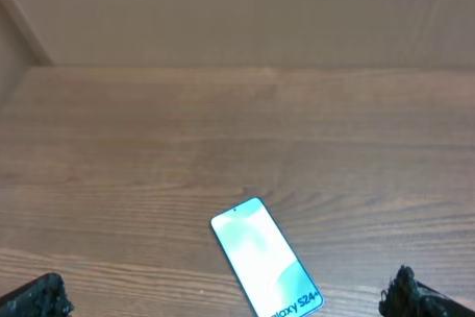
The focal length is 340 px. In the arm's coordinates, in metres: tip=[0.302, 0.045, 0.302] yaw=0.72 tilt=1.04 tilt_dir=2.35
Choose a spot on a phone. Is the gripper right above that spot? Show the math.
Phone: pixel (285, 297)
Going straight down, the gripper lands: below the image
Gap right in the image: about 0.033 m
Gap up in the image: about 0.067 m
Image right, in the arm's axes = (cos(yaw), sin(yaw)) = (cos(0.72), sin(0.72)) = (0.752, 0.659)
Image up, in the arm's axes = (-sin(yaw), cos(yaw)) = (-0.659, 0.752)
Move = gap right * image right + gap up * image up = 0.033 * (0.752, 0.659) + 0.067 * (-0.659, 0.752) = (-0.019, 0.072) m
New position = tip + move = (0.302, 0.045) + (-0.019, 0.072) = (0.283, 0.117) m
Length of the move = sqrt((-0.019)^2 + 0.072^2) = 0.074 m
Lined up (within 0.02 m)? 0.074 >= 0.02, so no
